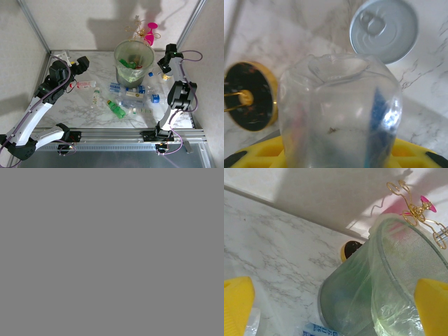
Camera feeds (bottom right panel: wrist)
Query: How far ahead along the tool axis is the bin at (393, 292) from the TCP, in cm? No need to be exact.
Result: 14
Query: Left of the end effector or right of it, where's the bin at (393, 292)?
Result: right
